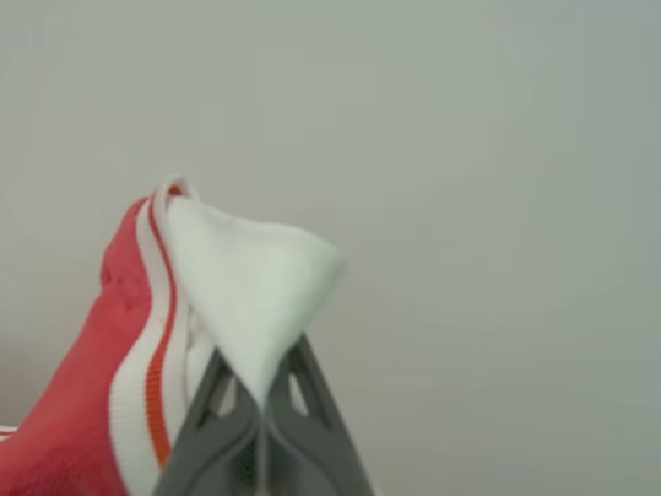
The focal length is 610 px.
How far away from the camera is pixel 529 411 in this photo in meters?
0.28

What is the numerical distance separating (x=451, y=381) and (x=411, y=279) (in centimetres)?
5.4

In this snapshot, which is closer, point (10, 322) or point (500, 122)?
point (500, 122)

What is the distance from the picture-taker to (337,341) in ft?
0.93

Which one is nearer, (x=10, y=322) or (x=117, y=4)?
(x=117, y=4)

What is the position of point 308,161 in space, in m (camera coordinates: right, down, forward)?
(-0.010, -0.036, 0.258)

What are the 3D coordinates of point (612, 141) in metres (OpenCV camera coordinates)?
(0.106, -0.040, 0.244)

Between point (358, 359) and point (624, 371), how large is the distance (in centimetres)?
11.5

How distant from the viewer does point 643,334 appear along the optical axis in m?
0.27

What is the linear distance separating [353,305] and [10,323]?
0.18m

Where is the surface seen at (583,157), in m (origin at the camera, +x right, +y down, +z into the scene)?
(0.096, -0.034, 0.247)

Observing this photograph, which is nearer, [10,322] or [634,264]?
[634,264]

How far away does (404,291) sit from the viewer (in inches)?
10.69

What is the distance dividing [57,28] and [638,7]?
22.6 cm

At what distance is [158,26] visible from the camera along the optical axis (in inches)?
9.72

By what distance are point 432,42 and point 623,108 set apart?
0.246 feet

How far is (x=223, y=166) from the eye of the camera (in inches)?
10.32

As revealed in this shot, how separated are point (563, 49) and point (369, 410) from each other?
0.573 feet

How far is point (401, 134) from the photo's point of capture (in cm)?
25.1

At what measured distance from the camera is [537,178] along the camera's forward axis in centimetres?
25.1

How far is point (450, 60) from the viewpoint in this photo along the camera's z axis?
24.1cm
